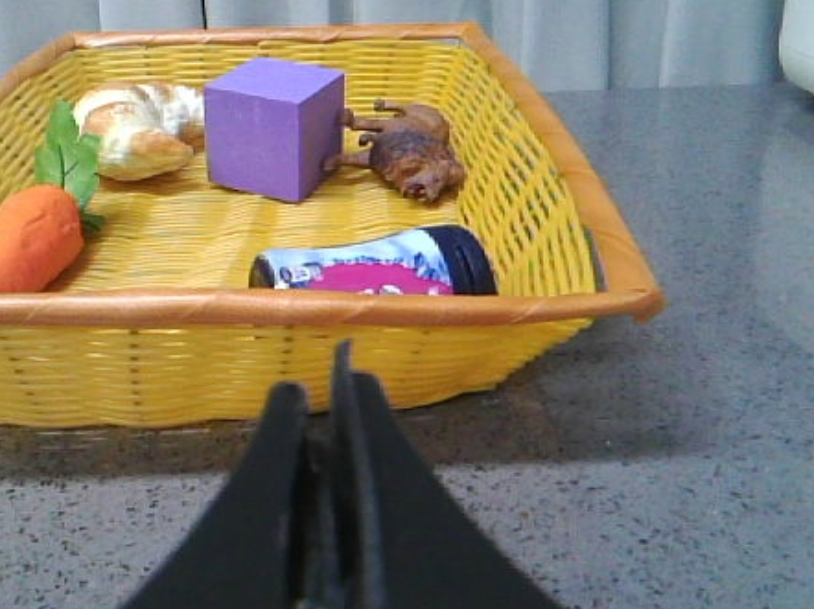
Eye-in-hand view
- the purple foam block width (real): 7.7cm
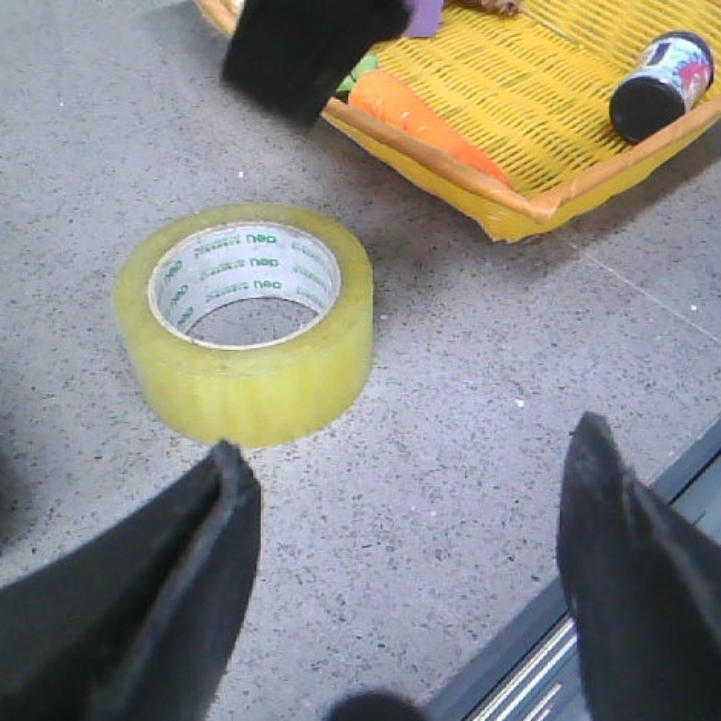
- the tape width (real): 10.3cm
